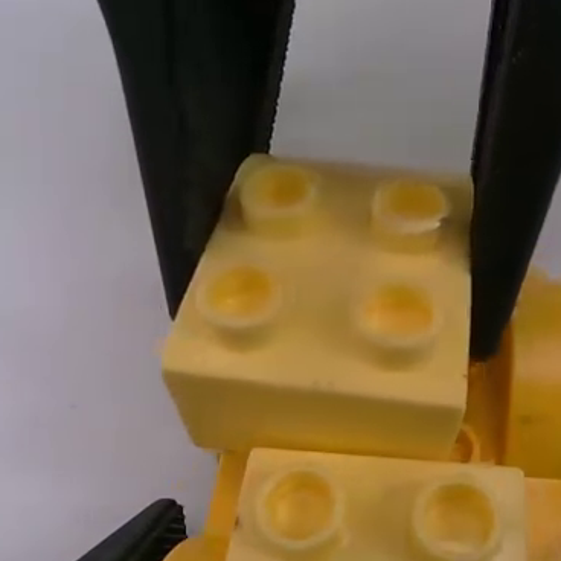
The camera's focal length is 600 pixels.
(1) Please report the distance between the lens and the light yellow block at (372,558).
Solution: The light yellow block at (372,558) sits 6.1 cm from the camera.
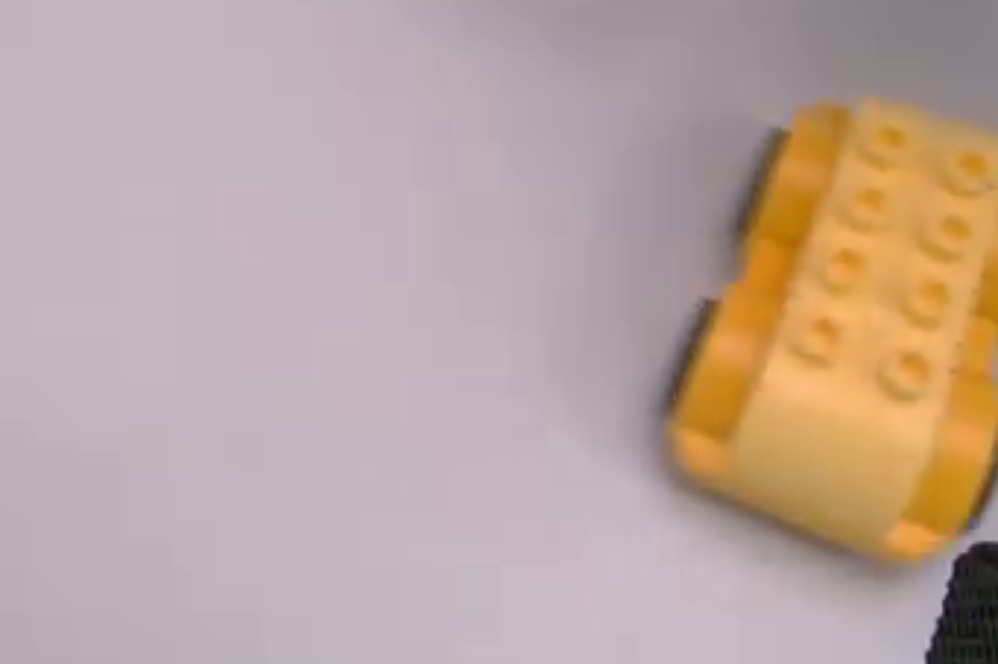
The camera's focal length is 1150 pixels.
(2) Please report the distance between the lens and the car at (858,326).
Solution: The car at (858,326) sits 21.2 cm from the camera.
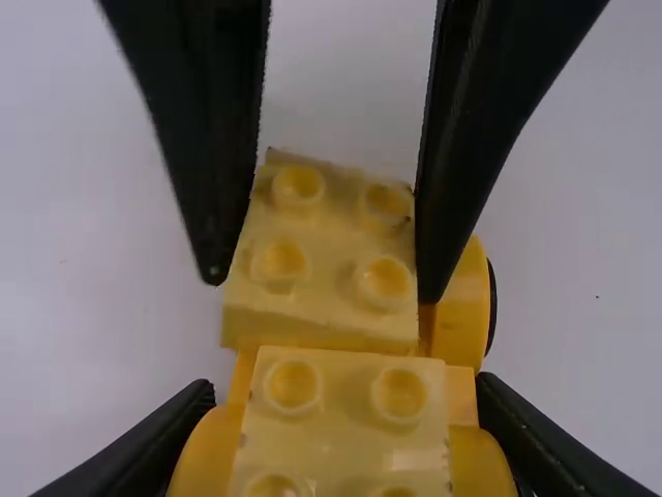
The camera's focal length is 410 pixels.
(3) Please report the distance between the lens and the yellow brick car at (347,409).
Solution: The yellow brick car at (347,409) sits 6.2 cm from the camera.
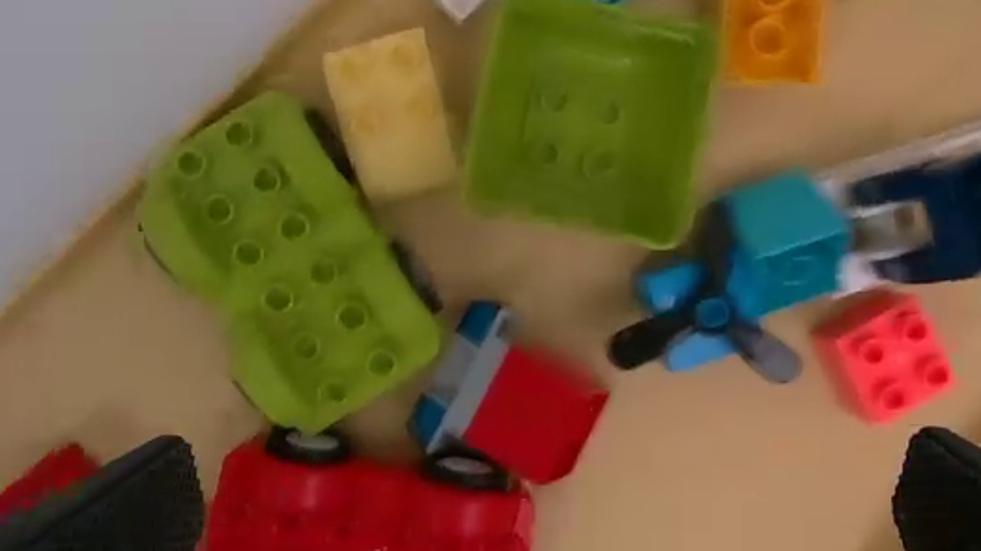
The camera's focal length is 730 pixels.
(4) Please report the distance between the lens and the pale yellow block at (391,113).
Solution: The pale yellow block at (391,113) sits 23.0 cm from the camera.
